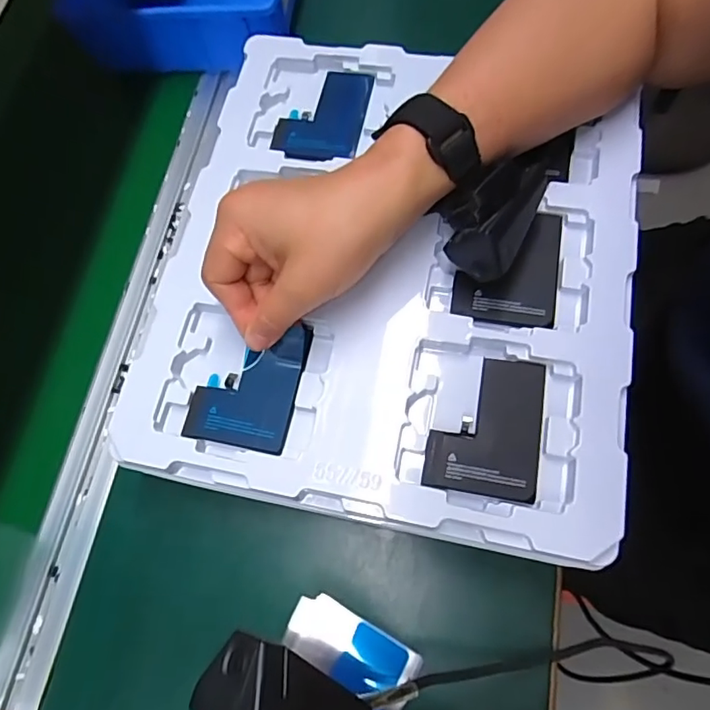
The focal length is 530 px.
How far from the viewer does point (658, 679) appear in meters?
0.400

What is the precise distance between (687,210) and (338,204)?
1.258 metres

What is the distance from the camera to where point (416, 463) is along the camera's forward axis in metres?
0.288

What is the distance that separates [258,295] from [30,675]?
0.916ft

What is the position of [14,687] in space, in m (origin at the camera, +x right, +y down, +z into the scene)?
(-0.214, 0.208, 0.332)

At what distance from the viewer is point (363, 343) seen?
30.6cm

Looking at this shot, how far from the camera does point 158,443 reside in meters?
0.296

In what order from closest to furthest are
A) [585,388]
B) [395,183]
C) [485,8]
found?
[395,183]
[585,388]
[485,8]

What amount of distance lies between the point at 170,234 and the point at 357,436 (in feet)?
0.850

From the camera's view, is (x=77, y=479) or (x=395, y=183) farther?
(x=77, y=479)

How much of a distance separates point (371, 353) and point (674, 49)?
0.236m

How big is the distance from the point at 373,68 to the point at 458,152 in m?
0.154

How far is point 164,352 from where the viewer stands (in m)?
0.316

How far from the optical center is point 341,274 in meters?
0.271

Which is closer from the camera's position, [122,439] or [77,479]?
[122,439]

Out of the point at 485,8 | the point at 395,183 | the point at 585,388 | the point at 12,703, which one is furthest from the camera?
the point at 485,8

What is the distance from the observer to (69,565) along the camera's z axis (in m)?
0.357

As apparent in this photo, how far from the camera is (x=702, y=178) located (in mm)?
1194

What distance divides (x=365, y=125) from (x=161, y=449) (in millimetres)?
252

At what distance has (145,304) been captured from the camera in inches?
16.47

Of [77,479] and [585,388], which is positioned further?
[77,479]

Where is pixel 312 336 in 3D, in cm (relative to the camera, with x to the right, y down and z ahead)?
(-2.5, -1.1, 31.7)

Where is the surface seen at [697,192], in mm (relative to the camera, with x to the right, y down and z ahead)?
(779, -369, 1203)
